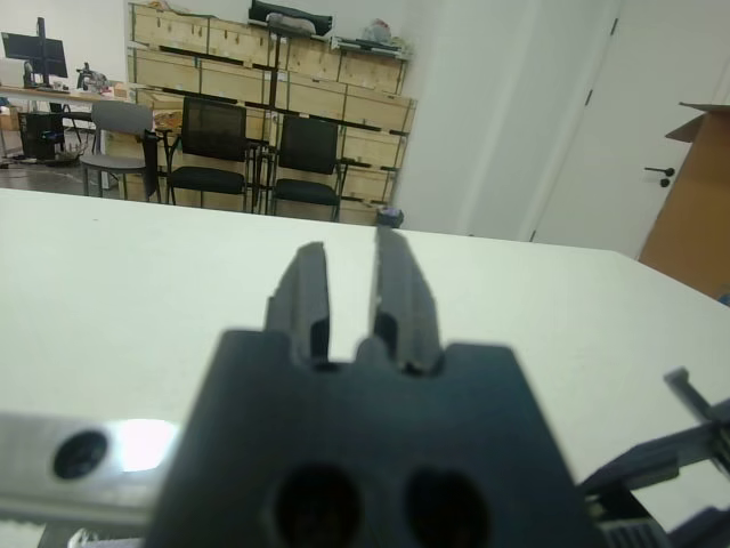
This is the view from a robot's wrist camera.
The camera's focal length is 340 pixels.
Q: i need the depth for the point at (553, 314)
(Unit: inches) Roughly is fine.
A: Roughly 17 in from the viewpoint.
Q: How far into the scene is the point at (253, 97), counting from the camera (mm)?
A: The camera is 2386 mm from the point at (253, 97).
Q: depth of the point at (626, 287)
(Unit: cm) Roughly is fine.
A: Somewhere near 59 cm.
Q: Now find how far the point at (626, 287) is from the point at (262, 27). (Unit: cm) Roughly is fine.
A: That's roughly 259 cm.
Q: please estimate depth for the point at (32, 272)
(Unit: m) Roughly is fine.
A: Depth: 0.33 m.
